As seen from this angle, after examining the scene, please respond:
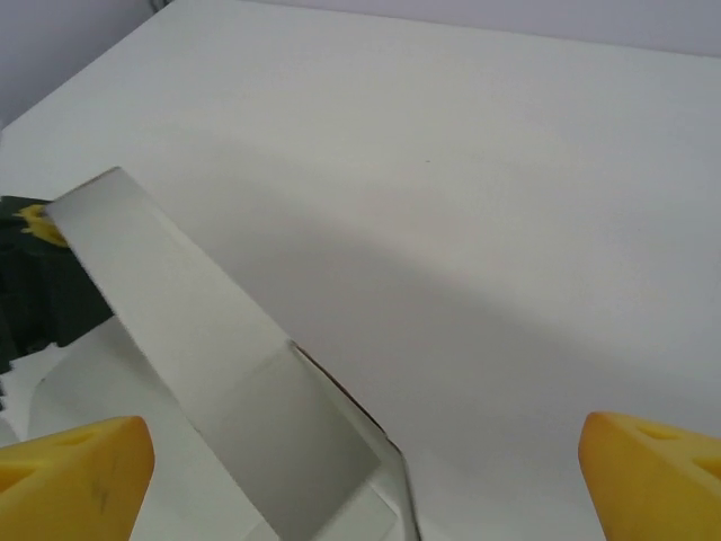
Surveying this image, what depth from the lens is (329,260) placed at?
1.140 ft

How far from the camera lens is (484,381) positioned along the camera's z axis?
0.274 metres

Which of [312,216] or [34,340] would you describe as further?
[312,216]

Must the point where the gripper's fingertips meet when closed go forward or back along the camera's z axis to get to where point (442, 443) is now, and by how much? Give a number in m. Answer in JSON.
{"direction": "forward", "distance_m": 0.164}

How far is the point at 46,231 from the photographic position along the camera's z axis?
0.640ft

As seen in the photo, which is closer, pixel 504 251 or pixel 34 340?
pixel 34 340

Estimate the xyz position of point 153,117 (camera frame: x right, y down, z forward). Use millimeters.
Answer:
(-244, -177, 510)

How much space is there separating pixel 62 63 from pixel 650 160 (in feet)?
2.525

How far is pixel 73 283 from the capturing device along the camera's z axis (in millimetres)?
192

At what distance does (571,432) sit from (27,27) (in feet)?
2.610

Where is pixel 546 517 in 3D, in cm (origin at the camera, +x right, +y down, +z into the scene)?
(9.6, 13.0, 22.8)

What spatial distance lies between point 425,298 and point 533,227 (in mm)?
100

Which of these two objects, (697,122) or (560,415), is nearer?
(560,415)

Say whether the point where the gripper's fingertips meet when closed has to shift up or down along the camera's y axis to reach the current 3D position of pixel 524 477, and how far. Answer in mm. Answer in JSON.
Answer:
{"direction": "down", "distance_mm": 79}

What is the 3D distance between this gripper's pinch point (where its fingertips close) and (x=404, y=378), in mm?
195

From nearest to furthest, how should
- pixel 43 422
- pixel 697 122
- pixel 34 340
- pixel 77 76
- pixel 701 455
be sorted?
pixel 701 455, pixel 34 340, pixel 43 422, pixel 697 122, pixel 77 76

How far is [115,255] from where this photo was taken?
0.506 feet

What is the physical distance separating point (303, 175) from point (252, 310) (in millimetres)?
283

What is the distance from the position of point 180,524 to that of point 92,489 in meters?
0.223

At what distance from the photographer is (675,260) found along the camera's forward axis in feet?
0.967

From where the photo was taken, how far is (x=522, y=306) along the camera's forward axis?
0.976ft

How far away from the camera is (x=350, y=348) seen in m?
0.302

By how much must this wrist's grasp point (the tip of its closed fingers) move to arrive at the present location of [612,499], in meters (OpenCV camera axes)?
(0.047, 0.009, -0.010)

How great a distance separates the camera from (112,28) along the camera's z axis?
0.688 m

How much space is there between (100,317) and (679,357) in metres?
0.318

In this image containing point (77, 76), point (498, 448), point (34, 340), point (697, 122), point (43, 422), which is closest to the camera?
point (34, 340)

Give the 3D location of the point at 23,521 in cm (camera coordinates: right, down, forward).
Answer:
(-4.8, 3.5, 6.2)
